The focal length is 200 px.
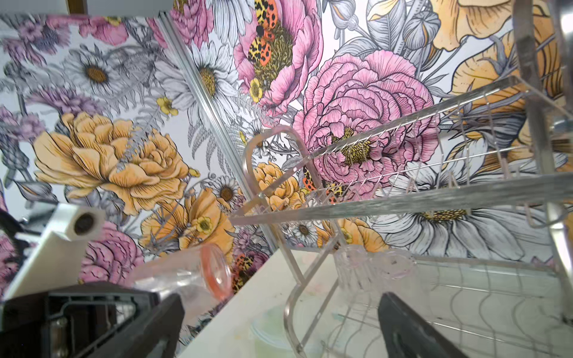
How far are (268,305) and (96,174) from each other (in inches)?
23.68

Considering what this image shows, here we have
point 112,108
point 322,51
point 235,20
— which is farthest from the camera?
point 112,108

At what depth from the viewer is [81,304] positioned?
166 millimetres

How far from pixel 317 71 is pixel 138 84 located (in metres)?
0.589

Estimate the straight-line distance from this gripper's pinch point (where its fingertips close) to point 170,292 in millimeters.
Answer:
127

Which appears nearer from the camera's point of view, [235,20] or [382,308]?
[382,308]

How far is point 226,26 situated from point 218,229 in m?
0.633

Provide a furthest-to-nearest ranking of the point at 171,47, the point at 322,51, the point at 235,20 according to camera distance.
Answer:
the point at 171,47
the point at 235,20
the point at 322,51

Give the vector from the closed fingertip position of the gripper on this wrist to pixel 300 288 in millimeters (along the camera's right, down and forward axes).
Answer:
(36, 118, 271)

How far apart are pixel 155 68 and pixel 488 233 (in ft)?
3.356

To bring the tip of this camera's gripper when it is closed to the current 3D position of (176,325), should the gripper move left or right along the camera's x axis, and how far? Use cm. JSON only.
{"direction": "left", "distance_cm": 4.4}

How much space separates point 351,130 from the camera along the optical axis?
1.608 feet

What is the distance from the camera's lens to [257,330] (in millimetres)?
527

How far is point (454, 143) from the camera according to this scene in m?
0.373

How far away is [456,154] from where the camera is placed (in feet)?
1.240

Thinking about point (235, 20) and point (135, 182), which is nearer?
point (235, 20)

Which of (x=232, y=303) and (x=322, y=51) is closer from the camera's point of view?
(x=322, y=51)

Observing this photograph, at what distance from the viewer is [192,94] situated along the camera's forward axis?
0.775 meters

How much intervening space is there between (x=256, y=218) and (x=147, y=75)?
2.409 feet

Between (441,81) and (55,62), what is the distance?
0.920m

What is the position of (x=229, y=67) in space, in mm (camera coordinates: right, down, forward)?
(-168, -377, 661)

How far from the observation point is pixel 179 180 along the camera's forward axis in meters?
0.703

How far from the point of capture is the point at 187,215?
70.9 cm

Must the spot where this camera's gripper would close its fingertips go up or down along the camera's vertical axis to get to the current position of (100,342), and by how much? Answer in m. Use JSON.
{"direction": "down", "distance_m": 0.062}

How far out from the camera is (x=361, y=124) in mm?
469

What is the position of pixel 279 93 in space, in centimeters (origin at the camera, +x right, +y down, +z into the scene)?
(-0.3, -26.0, 58.1)

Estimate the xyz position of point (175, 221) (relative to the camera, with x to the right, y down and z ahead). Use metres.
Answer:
(-0.358, 0.102, 0.679)
